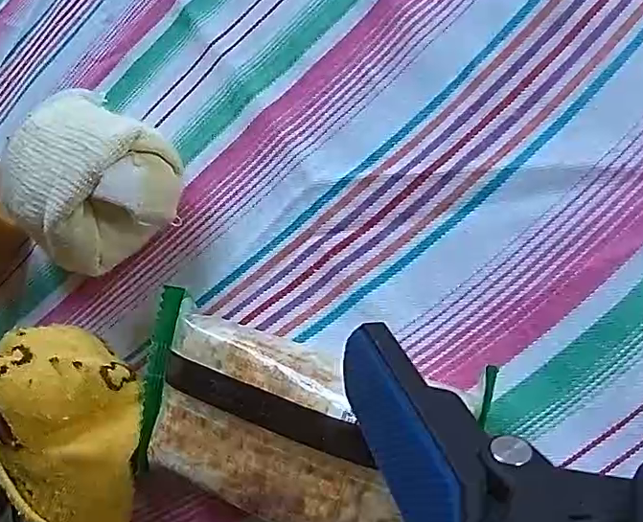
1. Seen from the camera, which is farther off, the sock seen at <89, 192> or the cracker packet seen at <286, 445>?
the sock
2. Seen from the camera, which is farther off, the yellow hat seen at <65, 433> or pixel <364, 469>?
the yellow hat seen at <65, 433>
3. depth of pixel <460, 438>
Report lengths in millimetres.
about 88 millimetres
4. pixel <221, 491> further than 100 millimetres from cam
yes
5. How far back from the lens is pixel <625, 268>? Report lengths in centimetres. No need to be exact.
about 14 centimetres
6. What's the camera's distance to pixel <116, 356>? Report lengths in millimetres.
about 189 millimetres
